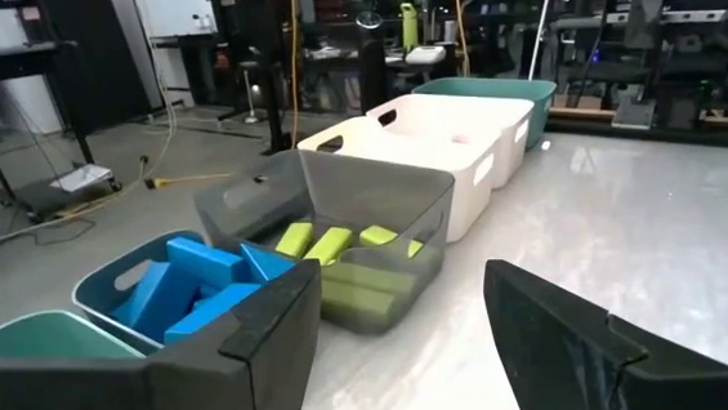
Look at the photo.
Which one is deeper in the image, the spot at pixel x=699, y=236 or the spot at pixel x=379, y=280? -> Between the spot at pixel x=379, y=280 and the spot at pixel x=699, y=236, the one lying at greater depth is the spot at pixel x=699, y=236.
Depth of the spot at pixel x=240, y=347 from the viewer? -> By my estimate, the spot at pixel x=240, y=347 is 63 mm from the camera.
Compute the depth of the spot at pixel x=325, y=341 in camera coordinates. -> The spot at pixel x=325, y=341 lies at roughly 304 mm from the camera.
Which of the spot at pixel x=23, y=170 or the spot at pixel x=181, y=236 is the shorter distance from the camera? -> Measured from the camera, the closer of the spot at pixel x=23, y=170 and the spot at pixel x=181, y=236 is the spot at pixel x=181, y=236.
